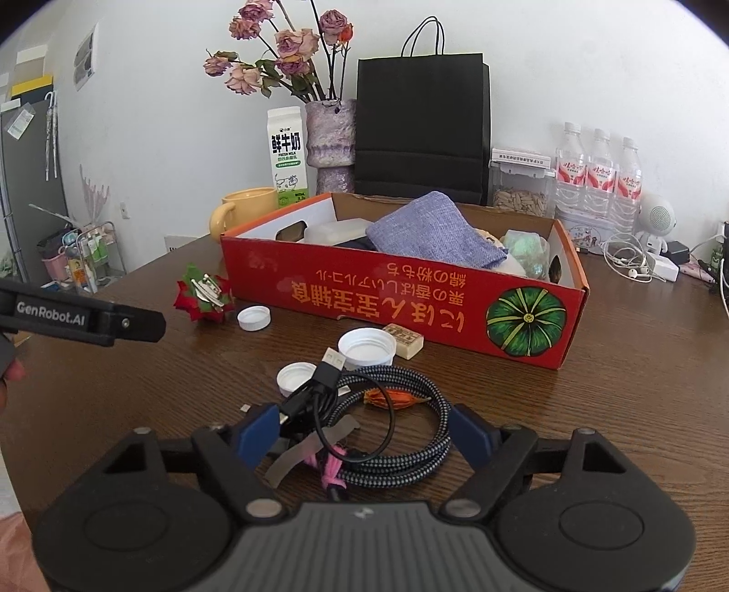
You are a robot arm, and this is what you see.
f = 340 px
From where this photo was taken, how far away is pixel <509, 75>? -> Pixel <509, 75> sits about 48.5 cm away.
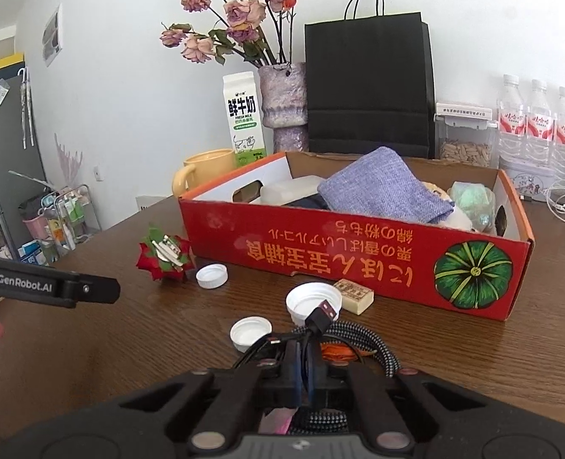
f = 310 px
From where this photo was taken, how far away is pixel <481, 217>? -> Pixel <481, 217> sits about 29.1 cm away.
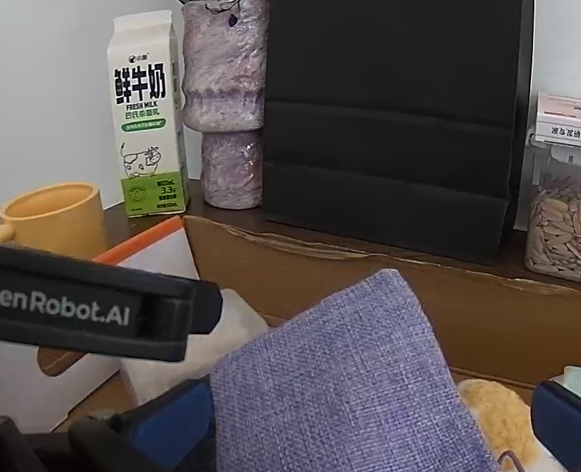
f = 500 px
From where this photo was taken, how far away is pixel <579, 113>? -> Pixel <579, 113> sits about 33.0 cm away.
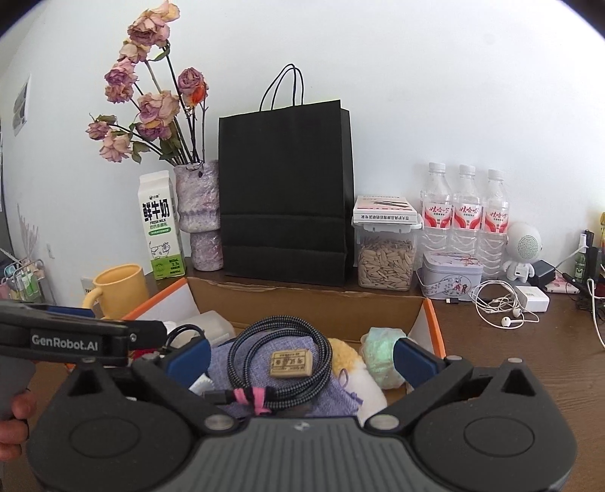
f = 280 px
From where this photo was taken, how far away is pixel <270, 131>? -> Pixel <270, 131> sits about 46.0 cm away.
